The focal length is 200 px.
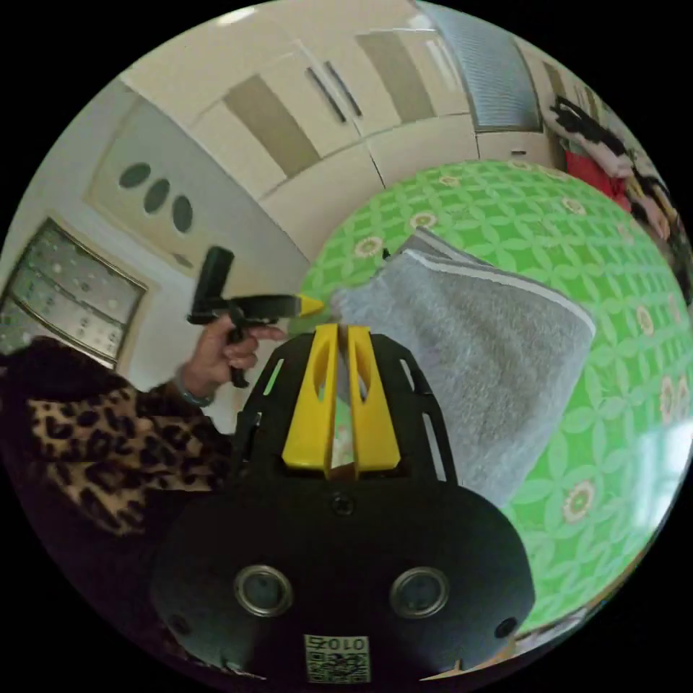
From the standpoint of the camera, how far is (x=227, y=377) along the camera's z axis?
0.878ft

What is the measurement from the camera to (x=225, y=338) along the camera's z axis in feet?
0.804

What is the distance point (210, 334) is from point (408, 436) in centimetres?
27.1

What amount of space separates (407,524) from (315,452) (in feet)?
0.119

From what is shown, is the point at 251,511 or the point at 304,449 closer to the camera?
the point at 251,511

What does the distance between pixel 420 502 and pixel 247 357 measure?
10.89 inches

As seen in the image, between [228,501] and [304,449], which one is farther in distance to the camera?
[304,449]

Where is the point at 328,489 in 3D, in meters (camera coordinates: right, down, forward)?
(-0.005, 0.037, 0.047)

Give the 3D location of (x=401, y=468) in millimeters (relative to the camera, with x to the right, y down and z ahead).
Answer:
(18, 39, 60)

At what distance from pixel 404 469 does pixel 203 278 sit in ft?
1.037

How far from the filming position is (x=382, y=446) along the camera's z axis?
0.064 m

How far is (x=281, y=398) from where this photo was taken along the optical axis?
7.8 centimetres

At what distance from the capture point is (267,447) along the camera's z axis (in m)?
0.062

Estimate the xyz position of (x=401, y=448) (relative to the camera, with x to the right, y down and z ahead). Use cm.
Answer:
(1.9, 3.3, 6.4)

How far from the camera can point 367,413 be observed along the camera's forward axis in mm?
74

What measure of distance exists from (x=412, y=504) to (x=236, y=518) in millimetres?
48

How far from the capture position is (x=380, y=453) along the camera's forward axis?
0.062 metres

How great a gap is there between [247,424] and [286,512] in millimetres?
37

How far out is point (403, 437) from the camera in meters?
0.067

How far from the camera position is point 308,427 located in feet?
0.226
